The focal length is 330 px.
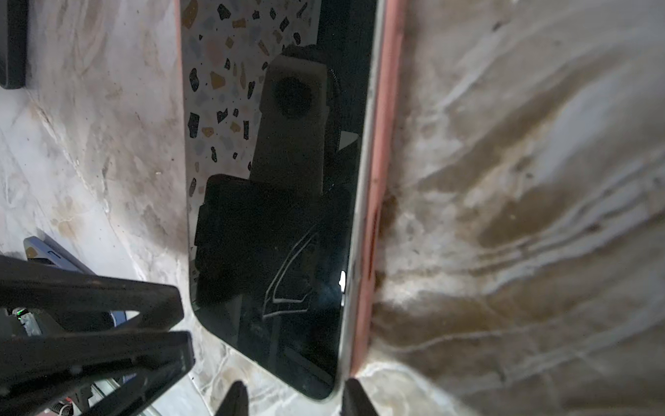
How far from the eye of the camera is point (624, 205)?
0.237 ft

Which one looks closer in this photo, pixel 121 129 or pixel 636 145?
pixel 636 145

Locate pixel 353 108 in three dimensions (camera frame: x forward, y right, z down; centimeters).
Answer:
(8.7, 0.5, -2.4)

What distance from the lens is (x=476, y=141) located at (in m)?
0.082

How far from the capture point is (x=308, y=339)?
0.352 ft

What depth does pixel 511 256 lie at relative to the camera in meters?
0.084

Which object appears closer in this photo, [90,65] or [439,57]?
[439,57]

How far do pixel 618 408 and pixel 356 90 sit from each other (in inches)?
3.59

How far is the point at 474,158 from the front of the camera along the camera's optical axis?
83mm

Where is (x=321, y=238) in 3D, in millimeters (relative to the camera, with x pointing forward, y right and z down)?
(99, -4, 9)

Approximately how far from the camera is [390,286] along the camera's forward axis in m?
0.103

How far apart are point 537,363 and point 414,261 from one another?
0.118 feet

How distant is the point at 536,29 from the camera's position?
0.072 m

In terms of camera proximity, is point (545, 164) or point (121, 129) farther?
point (121, 129)

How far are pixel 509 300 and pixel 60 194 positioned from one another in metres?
0.277

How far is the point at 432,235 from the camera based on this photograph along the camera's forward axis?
92 mm

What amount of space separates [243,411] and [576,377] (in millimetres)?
80

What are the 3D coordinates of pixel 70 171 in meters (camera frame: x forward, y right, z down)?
(0.201, -0.175, -0.023)

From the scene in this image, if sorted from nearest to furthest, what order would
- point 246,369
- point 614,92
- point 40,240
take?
point 614,92 → point 246,369 → point 40,240

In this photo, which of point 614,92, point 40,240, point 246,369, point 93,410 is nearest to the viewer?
point 614,92

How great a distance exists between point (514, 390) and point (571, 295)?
29 mm

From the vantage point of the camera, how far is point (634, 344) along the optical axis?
77 millimetres

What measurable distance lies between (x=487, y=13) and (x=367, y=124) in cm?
3.3
